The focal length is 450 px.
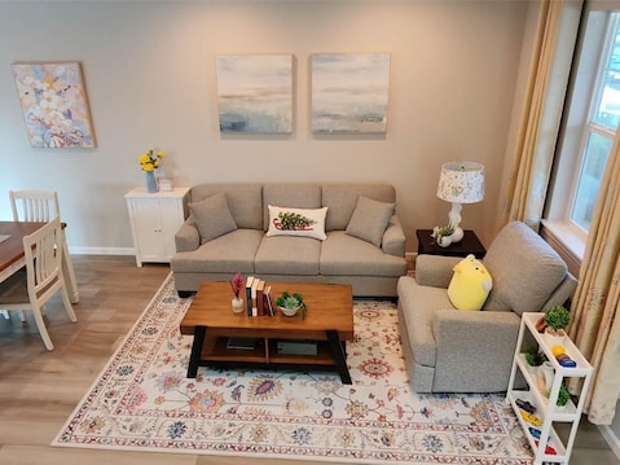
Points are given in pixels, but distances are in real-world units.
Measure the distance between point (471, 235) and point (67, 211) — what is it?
4090 millimetres

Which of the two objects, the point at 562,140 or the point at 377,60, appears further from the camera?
the point at 377,60

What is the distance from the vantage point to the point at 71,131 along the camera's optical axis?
172 inches

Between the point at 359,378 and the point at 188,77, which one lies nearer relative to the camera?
the point at 359,378

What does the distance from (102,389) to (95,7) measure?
3301 millimetres

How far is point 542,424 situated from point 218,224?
2903 millimetres

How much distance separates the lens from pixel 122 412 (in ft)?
8.97

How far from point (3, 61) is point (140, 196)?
1831 mm

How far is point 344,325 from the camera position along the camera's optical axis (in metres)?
2.87

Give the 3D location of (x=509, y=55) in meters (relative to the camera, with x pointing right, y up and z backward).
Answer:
(1.74, 1.55, -3.96)

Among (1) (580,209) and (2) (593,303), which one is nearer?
(2) (593,303)

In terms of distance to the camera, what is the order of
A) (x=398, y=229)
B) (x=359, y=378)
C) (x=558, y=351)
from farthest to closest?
(x=398, y=229) → (x=359, y=378) → (x=558, y=351)

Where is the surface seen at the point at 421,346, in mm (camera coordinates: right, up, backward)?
(667, -685, -2705)

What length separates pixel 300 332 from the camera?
9.35 ft

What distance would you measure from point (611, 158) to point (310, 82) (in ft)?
8.46

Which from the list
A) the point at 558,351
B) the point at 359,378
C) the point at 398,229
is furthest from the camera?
the point at 398,229

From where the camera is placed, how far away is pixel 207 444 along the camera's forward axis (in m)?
2.51

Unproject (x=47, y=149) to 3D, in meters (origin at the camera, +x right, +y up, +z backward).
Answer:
(-2.68, 0.84, -4.49)

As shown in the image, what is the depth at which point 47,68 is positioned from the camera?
13.7ft

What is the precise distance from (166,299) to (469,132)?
10.4 feet

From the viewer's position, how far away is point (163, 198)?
430 cm

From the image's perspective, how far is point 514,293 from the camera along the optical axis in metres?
2.75

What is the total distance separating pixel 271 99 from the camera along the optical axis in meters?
4.19
